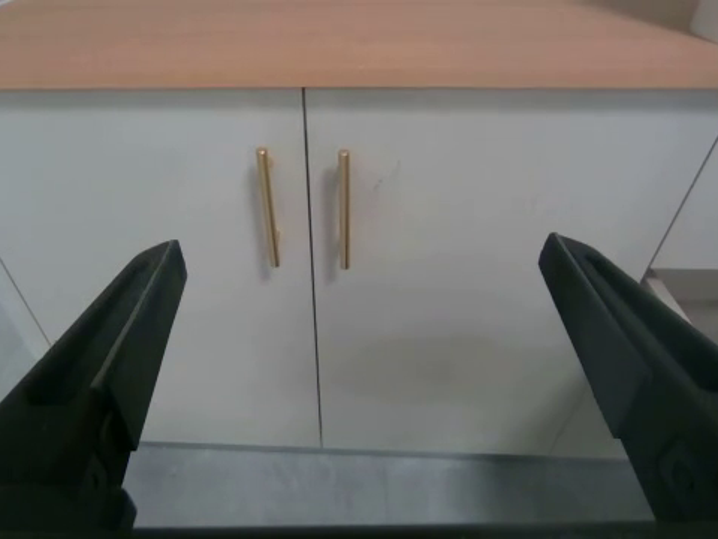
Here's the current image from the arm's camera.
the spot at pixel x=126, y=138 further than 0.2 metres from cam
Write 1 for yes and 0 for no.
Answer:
1
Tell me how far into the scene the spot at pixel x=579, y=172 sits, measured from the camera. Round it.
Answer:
0.50 metres
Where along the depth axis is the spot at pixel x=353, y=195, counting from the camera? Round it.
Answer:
0.50 metres
